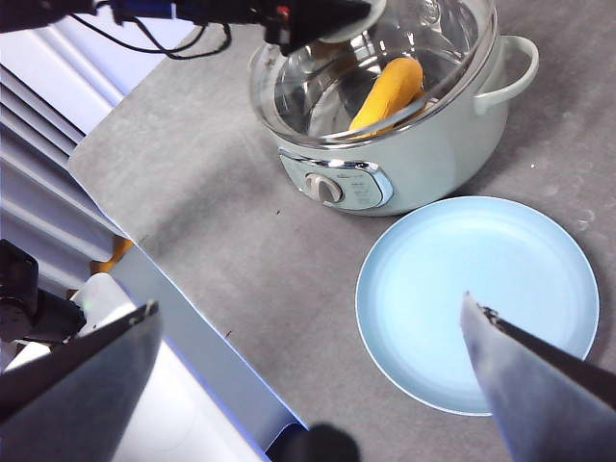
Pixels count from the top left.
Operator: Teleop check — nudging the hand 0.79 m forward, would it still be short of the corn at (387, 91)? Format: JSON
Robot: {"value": false}
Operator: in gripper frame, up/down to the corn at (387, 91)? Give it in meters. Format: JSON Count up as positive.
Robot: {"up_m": 0.042}
